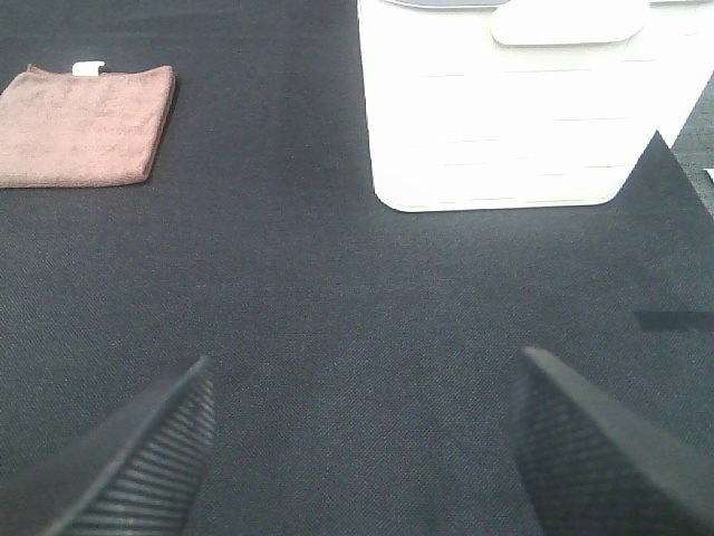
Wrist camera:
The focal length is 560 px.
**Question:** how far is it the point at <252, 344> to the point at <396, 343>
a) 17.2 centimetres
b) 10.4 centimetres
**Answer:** b

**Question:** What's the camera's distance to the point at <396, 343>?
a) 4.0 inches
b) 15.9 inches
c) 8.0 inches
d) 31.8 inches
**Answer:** b

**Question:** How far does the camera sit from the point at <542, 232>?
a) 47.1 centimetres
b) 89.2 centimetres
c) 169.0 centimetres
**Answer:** a

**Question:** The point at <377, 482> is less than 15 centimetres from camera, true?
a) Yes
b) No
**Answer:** b

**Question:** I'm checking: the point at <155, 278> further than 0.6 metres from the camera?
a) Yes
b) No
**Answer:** b

